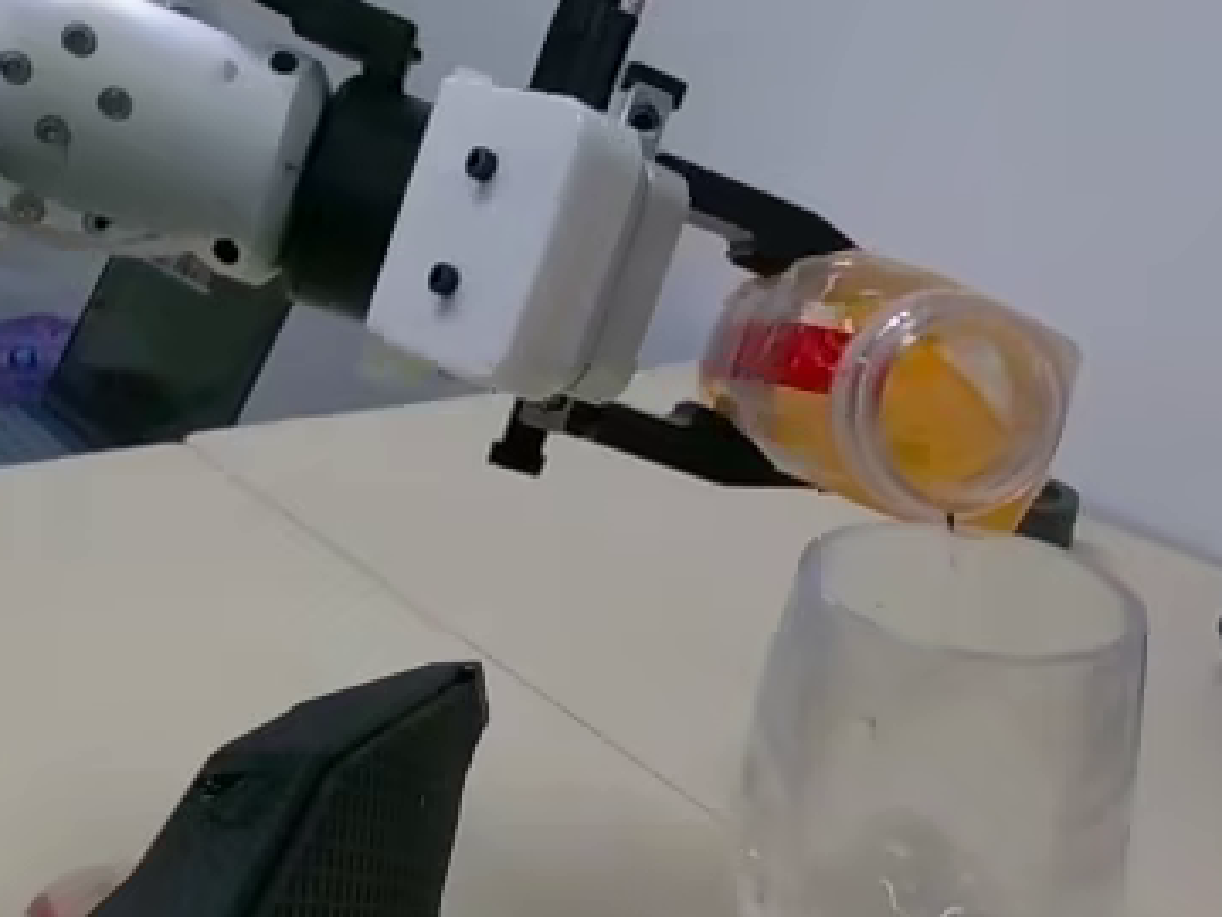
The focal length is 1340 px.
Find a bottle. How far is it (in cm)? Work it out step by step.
Position in the image: (904, 392)
Edge pixels: (845, 493), (932, 272)
Apparent span = √((932 − 845)² + (493 − 272)²) = 238 px
Actual span ≈ 4.3 cm
Depth = focal length × actual span ÷ apparent span = 1340 × 4.3 ÷ 238 = 24.2 cm
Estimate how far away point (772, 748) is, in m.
0.211
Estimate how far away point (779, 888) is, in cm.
21.3
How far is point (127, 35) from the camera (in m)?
0.233
